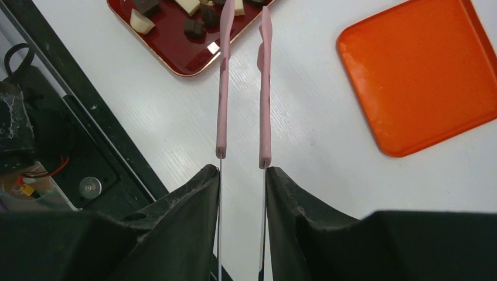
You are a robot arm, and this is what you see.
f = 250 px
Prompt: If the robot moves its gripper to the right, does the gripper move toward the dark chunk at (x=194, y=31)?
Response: no

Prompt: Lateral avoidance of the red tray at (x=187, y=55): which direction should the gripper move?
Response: right

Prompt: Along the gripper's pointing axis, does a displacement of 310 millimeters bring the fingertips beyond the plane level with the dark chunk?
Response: yes

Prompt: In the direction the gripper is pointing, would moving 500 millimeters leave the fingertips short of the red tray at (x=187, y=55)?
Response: no

